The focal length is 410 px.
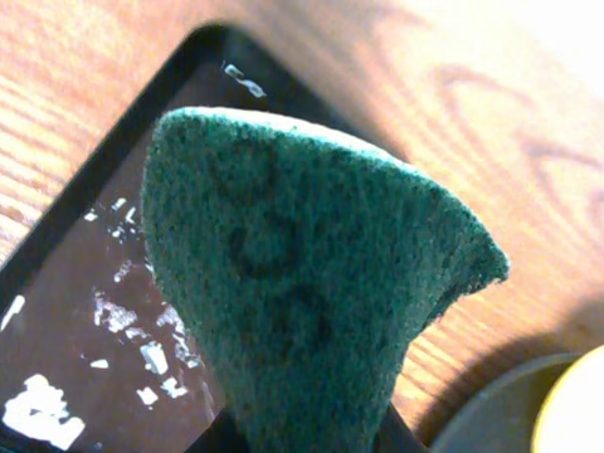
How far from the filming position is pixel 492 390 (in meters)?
0.316

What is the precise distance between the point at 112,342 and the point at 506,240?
310mm

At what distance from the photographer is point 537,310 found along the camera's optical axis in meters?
0.358

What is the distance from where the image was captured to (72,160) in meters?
0.239

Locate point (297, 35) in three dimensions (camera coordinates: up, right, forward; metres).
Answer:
(0.133, -0.003, 0.285)

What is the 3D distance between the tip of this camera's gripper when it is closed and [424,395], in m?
0.262

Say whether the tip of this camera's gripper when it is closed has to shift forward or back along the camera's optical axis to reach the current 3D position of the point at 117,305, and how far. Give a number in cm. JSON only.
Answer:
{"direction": "forward", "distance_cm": 14.7}

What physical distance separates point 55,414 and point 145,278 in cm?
8.9

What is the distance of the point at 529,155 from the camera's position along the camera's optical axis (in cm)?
35.5

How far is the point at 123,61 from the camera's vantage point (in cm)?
24.8

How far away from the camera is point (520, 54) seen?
0.352 meters

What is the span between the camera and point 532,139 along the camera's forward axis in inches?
14.03

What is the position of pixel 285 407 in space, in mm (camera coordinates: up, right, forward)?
(-28, -3, 64)

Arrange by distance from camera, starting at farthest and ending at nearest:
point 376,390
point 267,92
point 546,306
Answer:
point 546,306, point 267,92, point 376,390

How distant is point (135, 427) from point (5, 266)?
4.80 inches

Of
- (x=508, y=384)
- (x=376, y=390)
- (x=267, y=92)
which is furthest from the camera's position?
(x=508, y=384)

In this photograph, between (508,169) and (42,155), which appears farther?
(508,169)

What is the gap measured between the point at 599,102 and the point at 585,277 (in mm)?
169

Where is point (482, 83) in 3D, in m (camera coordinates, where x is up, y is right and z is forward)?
(0.120, 0.151, 0.338)

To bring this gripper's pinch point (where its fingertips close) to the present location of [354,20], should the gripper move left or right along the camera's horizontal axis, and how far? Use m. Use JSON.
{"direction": "right", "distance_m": 0.038}

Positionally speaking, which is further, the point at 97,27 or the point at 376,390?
the point at 97,27

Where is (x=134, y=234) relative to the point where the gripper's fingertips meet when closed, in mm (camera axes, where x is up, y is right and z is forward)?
(29, -101, 150)

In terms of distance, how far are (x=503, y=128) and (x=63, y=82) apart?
1.081 feet

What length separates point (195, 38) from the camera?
0.221m

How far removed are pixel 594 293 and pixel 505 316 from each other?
4.41 inches

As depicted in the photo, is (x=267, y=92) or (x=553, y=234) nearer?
(x=267, y=92)

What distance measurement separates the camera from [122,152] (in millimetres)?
236
